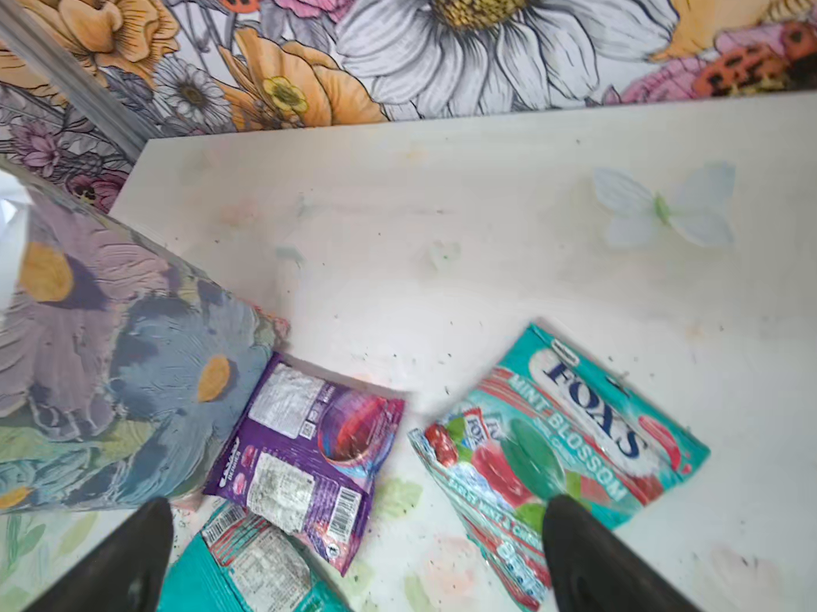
Stitching this image onto the right end of a panorama, would the teal packet at [246, 578] sit nearer the stitch line than the far edge?
[A] no
[B] yes
[B]
If you tore the picture into two strips with a vertical tear separating the red-green mint packet at [565, 456] from the teal packet at [246, 578], which strip would the red-green mint packet at [565, 456] be on, the right or left strip?
[A] left
[B] right
[B]
Suppose the image were accidentally flipped horizontally. Would the red-green mint packet at [565, 456] then show up to the left or right of the purple packet at [312, 450]?
[A] left
[B] right
[A]
If the photo were a map with north at the top, would the teal packet at [246, 578] be south of the red-green mint packet at [565, 456]?
[A] yes
[B] no
[A]
